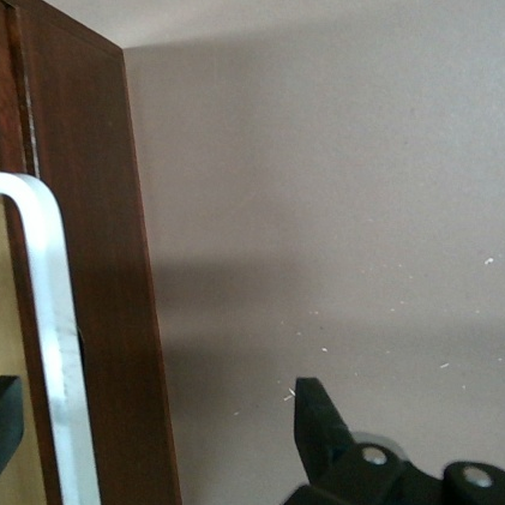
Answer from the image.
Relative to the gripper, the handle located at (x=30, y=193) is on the left.
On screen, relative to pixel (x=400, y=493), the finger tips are higher.
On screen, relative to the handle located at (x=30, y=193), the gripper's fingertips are lower.
